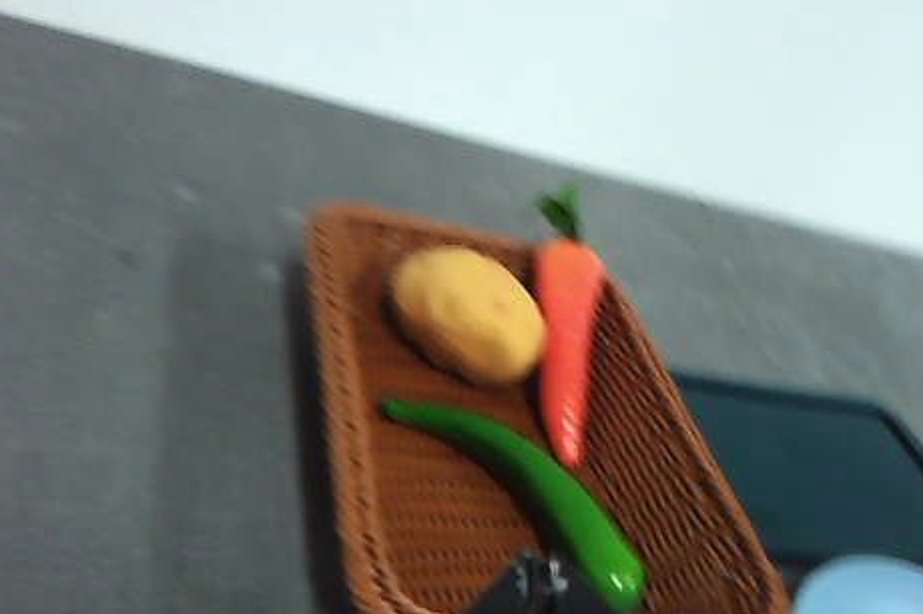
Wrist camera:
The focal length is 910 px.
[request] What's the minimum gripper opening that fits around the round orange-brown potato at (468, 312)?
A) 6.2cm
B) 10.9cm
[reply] A
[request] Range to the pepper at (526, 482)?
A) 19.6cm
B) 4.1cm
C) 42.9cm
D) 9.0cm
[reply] C
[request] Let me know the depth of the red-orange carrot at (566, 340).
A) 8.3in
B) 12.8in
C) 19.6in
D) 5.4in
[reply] C
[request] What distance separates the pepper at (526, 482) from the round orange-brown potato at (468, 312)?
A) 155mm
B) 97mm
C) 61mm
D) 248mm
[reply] B
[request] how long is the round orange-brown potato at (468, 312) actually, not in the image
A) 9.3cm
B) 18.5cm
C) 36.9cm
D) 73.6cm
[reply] A
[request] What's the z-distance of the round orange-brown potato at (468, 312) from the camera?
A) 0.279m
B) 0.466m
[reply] B
